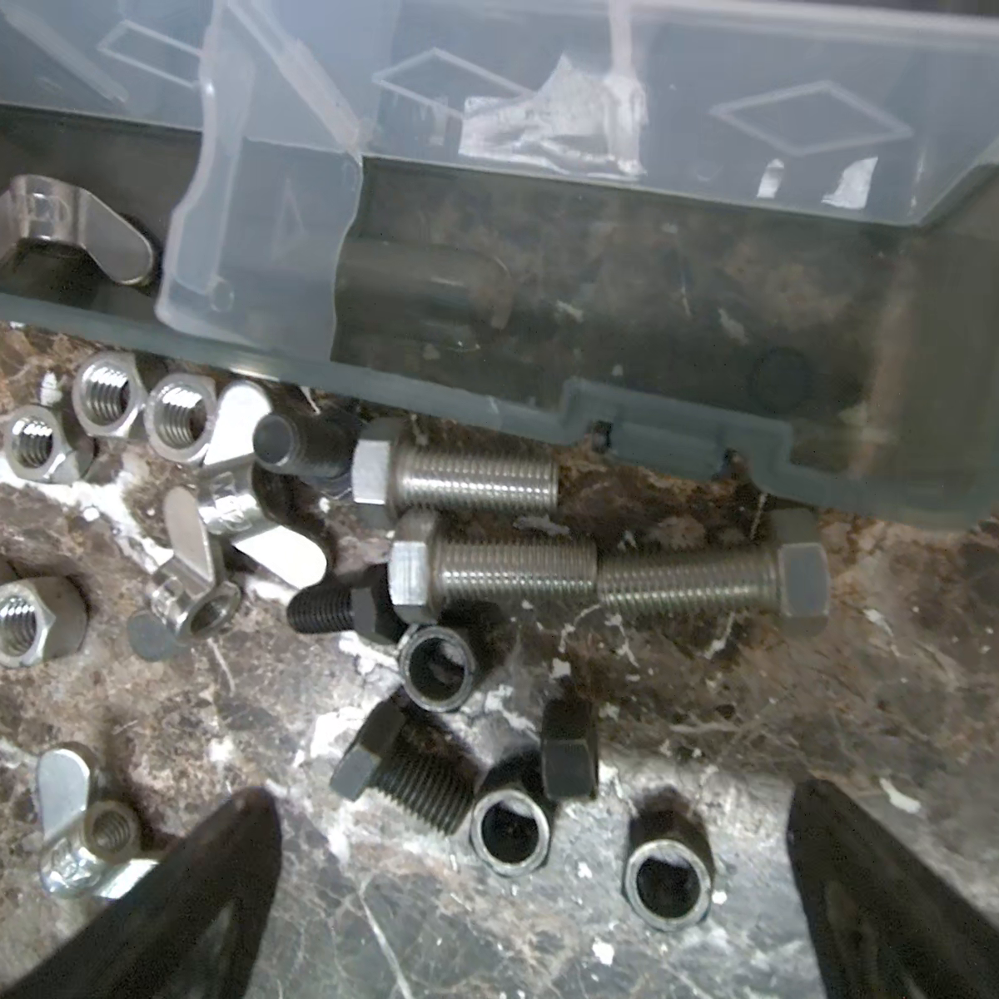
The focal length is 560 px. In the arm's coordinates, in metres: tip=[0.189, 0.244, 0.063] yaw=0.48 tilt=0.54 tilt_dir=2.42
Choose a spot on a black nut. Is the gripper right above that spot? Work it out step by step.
Black nut: pixel (568, 737)
Where the gripper would land: (563, 736)
Error right in the picture ≈ 0.000 m
Error up in the picture ≈ 0.000 m
Picture right, in the arm's axes = (cos(yaw), sin(yaw)) = (cos(0.48), sin(0.48)) = (0.887, 0.462)
Picture up, in the arm's axes = (-sin(yaw), cos(yaw)) = (-0.462, 0.887)
Move = error right × picture right + error up × picture up = 0.000 × (0.887, 0.462) + 0.000 × (-0.462, 0.887) = (0.000, 0.000) m
Target = tip + move = (0.189, 0.244) + (0.000, 0.000) = (0.189, 0.244) m
Distance to move = √(0.000² + 0.000²) = 0.000 m
Lined up (within 0.02 m)? 0.000 < 0.02, so yes
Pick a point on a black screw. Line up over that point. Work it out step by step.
Black screw: pixel (385, 764)
Where the gripper would land: (563, 736)
Error right in the picture ≈ -0.046 m
Error up in the picture ≈ -0.010 m
Picture right, in the arm's axes = (cos(yaw), sin(yaw)) = (cos(0.48), sin(0.48)) = (0.887, 0.462)
Picture up, in the arm's axes = (-sin(yaw), cos(yaw)) = (-0.462, 0.887)
Move = error right × picture right + error up × picture up = -0.046 × (0.887, 0.462) + (-0.010) × (-0.462, 0.887) = (-0.036, -0.030) m
Target = tip + move = (0.189, 0.244) + (-0.036, -0.030) = (0.153, 0.214) m
Distance to move = √((-0.036)² + (-0.030)²) = 0.047 m
Lined up to begin with (within 0.02 m)? 0.047 ≥ 0.02, so no
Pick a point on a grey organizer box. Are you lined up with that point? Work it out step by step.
Grey organizer box: pixel (701, 226)
Where the gripper would land: (563, 736)
Error right in the picture ≈ 0.032 m
Error up in the picture ≈ 0.116 m
Picture right, in the arm's axes = (cos(yaw), sin(yaw)) = (cos(0.48), sin(0.48)) = (0.887, 0.462)
Picture up, in the arm's axes = (-sin(yaw), cos(yaw)) = (-0.462, 0.887)
Move = error right × picture right + error up × picture up = 0.032 × (0.887, 0.462) + 0.116 × (-0.462, 0.887) = (-0.025, 0.118) m
Target = tip + move = (0.189, 0.244) + (-0.025, 0.118) = (0.164, 0.362) m
Distance to move = √((-0.025)² + 0.118²) = 0.121 m
Lined up (within 0.02 m)? 0.121 ≥ 0.02, so no
